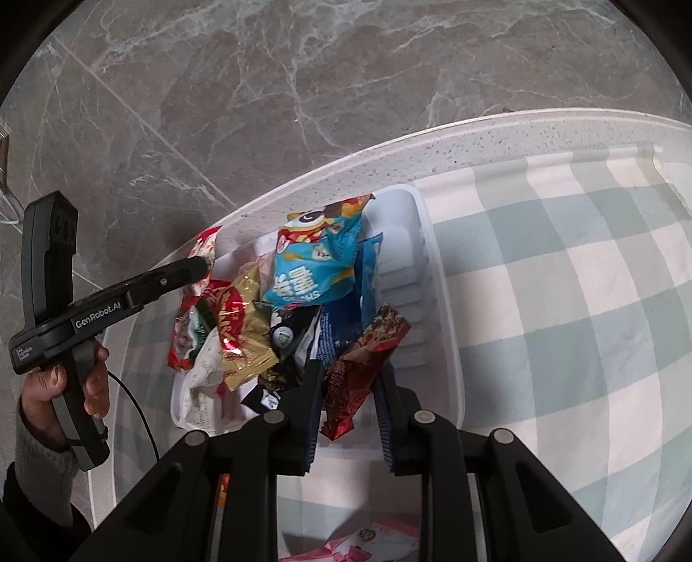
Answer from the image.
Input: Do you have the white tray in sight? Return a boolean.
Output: true
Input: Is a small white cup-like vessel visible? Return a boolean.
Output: false
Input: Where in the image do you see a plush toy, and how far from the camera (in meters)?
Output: This image doesn't seem to have a plush toy in it.
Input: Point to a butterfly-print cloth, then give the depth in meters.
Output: This image doesn't seem to have a butterfly-print cloth in it.
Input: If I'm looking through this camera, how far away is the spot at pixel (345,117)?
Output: 0.176m
